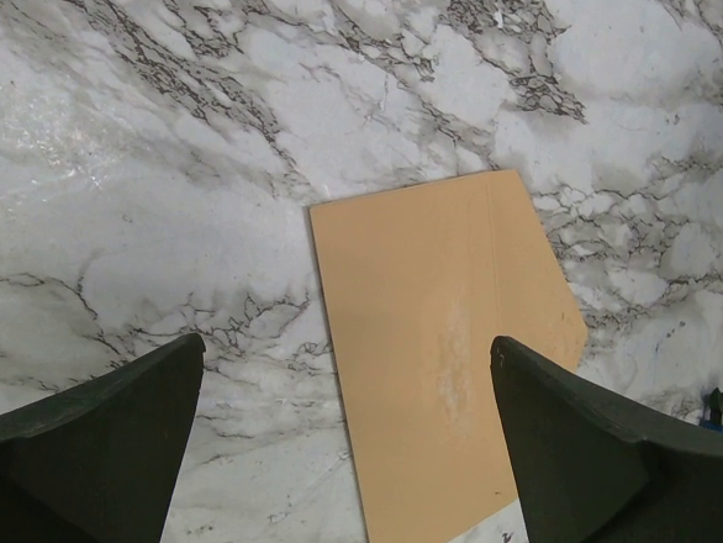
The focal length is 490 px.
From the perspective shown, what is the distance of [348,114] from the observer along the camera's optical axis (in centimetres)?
23.2

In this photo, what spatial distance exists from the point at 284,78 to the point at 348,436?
0.179m

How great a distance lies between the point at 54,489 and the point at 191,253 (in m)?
0.135

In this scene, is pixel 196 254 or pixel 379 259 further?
pixel 379 259

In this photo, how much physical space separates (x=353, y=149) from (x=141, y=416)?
162 millimetres

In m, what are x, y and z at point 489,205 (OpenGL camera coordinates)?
(0.073, 0.038, -0.278)

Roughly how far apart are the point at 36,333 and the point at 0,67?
9.4 centimetres

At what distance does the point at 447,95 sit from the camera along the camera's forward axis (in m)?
0.257

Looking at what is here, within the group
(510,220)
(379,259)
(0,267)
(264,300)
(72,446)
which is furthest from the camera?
(510,220)

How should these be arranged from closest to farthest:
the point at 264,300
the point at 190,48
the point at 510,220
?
1. the point at 190,48
2. the point at 264,300
3. the point at 510,220

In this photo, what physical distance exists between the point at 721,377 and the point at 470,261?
34.5 cm

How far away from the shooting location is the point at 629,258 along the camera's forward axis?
13.88 inches

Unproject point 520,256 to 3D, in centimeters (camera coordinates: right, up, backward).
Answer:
(9.7, 0.9, -29.4)

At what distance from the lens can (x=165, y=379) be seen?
12.2 centimetres

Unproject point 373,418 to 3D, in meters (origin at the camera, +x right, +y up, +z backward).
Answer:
(0.006, -0.079, -0.258)

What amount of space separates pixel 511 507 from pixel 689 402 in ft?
0.725

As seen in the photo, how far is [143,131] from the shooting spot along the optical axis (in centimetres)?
19.1

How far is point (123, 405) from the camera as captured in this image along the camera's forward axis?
101 millimetres

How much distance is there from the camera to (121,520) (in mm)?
99

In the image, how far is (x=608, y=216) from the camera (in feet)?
1.100

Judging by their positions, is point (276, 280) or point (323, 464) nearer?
point (276, 280)

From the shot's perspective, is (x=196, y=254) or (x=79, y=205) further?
(x=196, y=254)

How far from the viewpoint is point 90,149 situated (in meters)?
0.183
